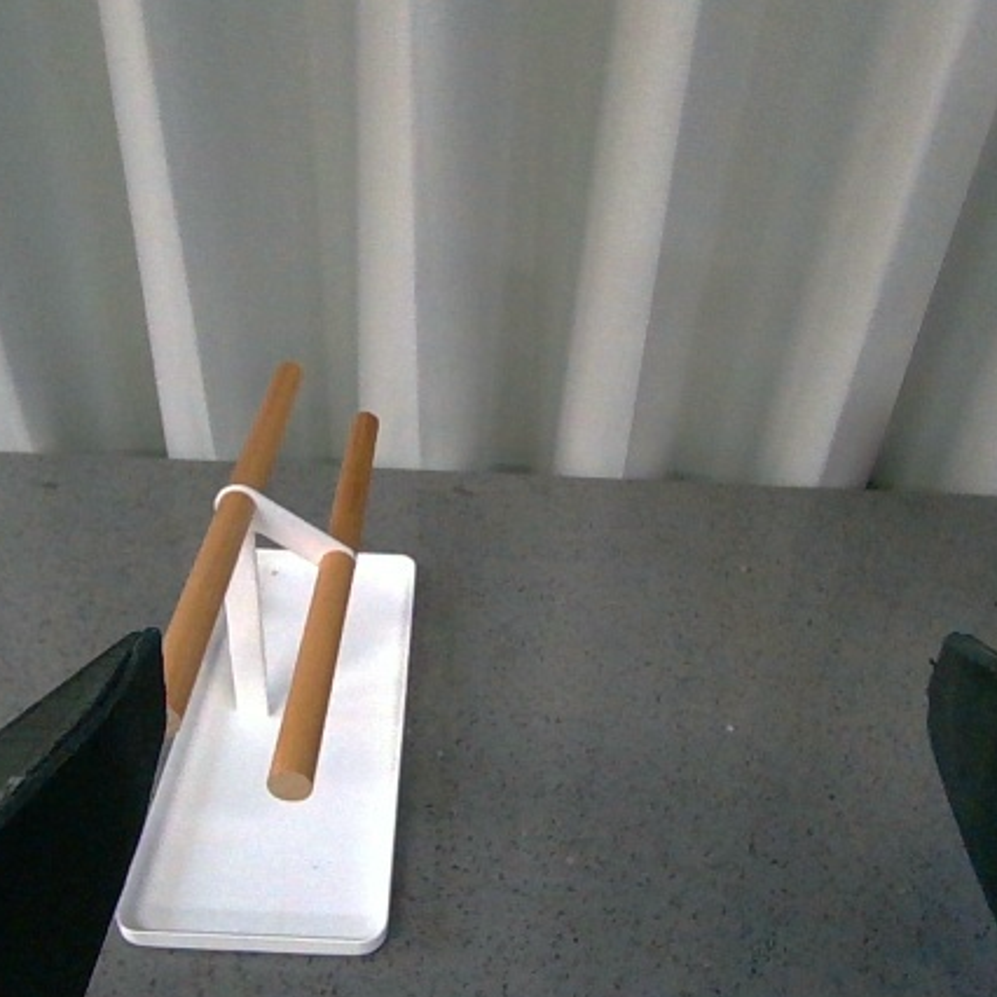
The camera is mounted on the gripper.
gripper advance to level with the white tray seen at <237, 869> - 18.2 centimeters.
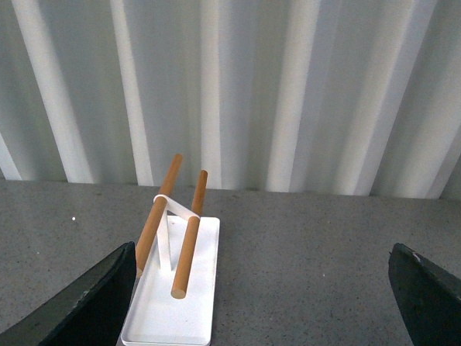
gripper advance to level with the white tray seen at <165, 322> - 18.1 centimeters.
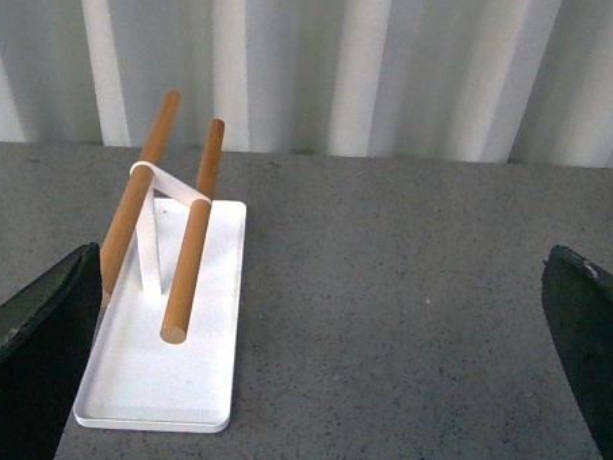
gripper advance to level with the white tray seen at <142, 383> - 18.1 centimeters.
